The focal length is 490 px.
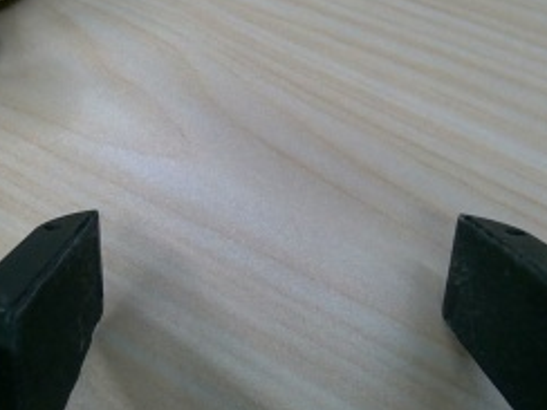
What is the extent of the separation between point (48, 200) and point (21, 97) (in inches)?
1.39

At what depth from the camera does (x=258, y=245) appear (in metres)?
0.11

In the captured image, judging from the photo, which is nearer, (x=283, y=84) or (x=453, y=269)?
(x=453, y=269)

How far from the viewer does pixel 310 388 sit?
10.0 cm

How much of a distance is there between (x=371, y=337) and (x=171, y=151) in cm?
6.5

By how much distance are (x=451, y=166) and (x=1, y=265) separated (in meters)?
0.10

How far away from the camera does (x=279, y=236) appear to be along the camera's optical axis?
115mm

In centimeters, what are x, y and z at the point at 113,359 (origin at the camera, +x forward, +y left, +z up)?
(10.0, 3.4, -3.3)

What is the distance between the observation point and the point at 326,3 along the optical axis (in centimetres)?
15.0

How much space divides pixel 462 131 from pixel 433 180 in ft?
0.06

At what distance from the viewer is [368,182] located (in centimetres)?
12.3

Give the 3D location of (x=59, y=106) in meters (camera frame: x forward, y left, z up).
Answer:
(0.128, 0.059, 0.027)

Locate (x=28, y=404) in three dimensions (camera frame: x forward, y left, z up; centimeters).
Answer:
(5.9, 3.1, -2.6)

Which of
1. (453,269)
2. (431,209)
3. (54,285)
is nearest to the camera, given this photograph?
(54,285)

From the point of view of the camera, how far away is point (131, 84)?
5.24 inches

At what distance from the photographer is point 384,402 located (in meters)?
0.10

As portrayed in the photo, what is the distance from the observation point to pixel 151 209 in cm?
11.6

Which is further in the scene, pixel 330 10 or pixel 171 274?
pixel 330 10

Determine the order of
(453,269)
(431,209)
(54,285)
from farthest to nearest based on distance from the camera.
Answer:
(431,209) > (453,269) > (54,285)

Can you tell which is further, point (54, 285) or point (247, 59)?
point (247, 59)

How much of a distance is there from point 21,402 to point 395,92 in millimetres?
115

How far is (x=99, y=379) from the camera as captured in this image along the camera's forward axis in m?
0.10

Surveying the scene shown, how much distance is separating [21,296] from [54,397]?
0.02 m
